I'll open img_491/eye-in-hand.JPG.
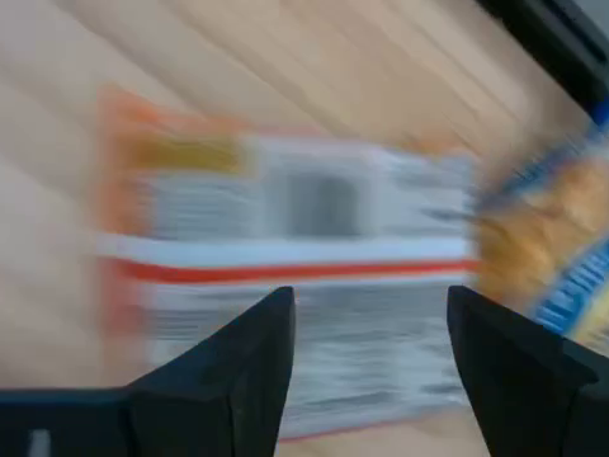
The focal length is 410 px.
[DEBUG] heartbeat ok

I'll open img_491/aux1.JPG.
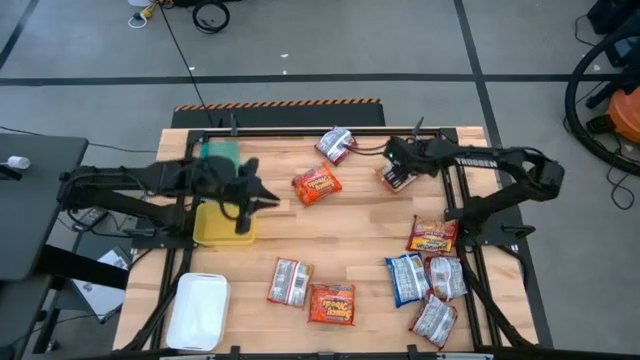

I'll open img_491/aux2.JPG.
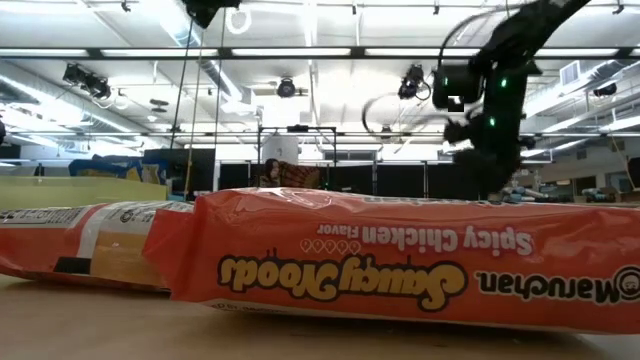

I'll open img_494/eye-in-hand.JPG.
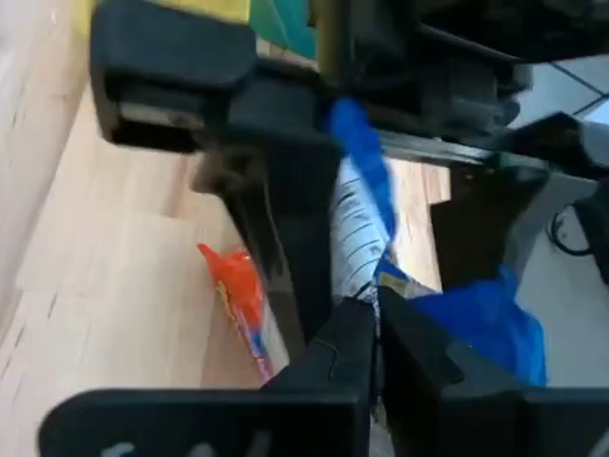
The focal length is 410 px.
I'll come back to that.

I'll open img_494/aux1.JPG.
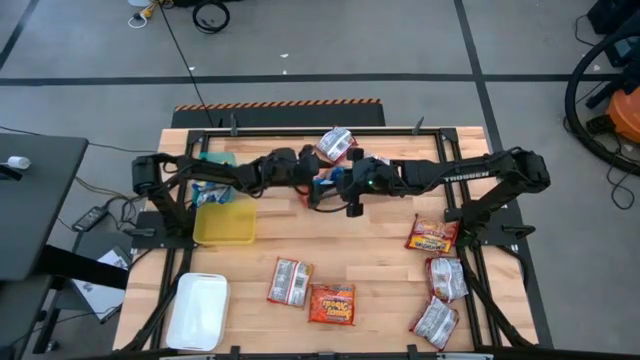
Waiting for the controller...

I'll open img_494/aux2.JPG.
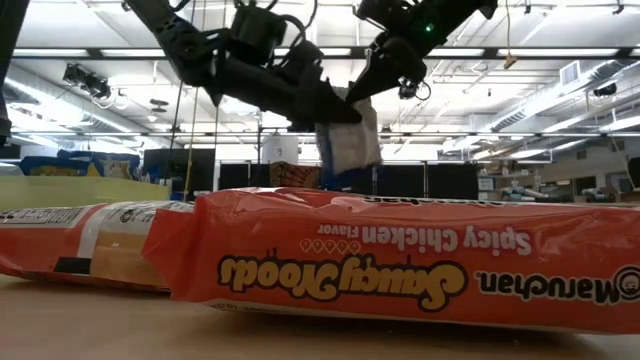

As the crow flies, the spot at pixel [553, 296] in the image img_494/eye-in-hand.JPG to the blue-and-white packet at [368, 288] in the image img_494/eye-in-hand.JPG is 79.5 inches.
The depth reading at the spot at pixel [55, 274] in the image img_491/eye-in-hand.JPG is 6.2 inches.
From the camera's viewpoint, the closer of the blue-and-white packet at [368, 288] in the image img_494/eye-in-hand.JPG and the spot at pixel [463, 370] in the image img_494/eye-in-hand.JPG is the spot at pixel [463, 370] in the image img_494/eye-in-hand.JPG.
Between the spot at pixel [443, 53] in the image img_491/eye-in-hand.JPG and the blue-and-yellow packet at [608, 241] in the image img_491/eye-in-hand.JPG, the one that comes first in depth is the blue-and-yellow packet at [608, 241] in the image img_491/eye-in-hand.JPG.
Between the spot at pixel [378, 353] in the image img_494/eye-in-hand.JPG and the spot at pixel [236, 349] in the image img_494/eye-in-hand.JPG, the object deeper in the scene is the spot at pixel [236, 349] in the image img_494/eye-in-hand.JPG.
